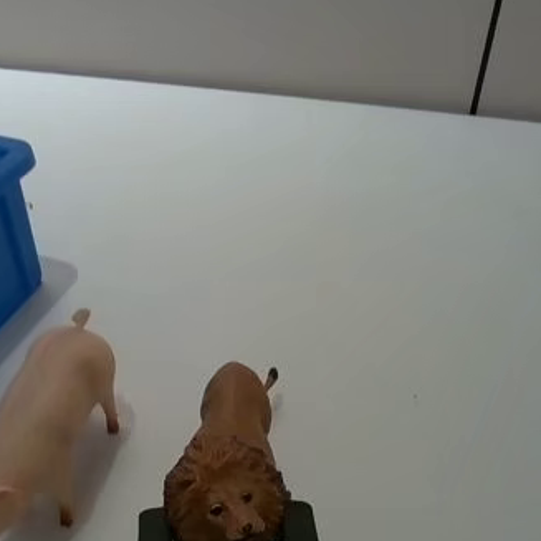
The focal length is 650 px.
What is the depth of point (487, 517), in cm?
22.8
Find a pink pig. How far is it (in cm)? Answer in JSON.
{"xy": [37, 429], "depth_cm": 20.8}
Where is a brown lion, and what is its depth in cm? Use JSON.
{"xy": [227, 462], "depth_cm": 16.7}
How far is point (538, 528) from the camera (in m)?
0.223
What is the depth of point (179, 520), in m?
0.165
